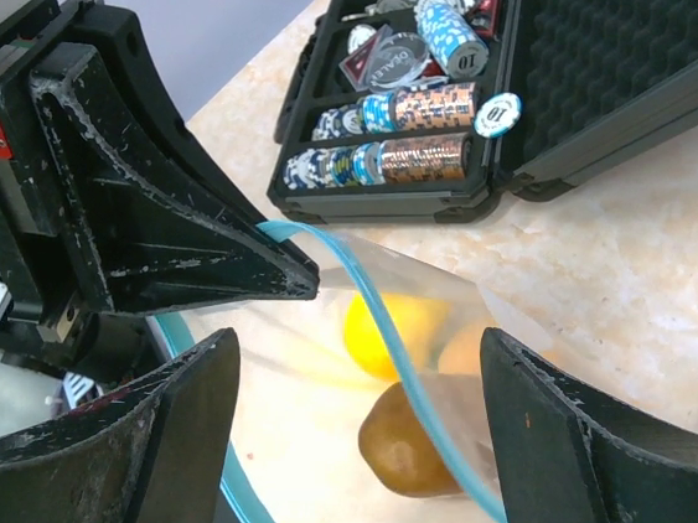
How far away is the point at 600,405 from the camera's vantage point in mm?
91

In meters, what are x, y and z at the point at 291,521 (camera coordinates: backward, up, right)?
(-0.412, -0.200, -0.044)

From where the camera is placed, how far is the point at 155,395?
0.097 meters

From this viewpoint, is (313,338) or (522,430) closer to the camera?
(522,430)

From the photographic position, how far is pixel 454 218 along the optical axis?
1.444 feet

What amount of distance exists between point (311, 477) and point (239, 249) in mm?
279

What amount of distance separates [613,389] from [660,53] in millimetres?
214

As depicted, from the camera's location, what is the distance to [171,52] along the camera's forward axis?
716 millimetres

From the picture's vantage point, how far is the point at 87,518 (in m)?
0.069

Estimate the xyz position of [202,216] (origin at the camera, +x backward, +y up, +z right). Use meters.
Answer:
(-0.187, 0.015, -0.050)

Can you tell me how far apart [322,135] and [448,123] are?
126mm

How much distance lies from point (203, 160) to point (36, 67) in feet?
0.208

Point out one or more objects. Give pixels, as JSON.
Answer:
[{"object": "clear zip-top bag", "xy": [432, 288]}]

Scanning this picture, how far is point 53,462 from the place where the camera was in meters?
0.064

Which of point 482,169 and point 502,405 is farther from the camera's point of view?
point 482,169

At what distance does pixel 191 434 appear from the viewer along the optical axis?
0.108 m

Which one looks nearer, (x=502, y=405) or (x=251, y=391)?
(x=502, y=405)

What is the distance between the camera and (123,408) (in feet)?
0.298
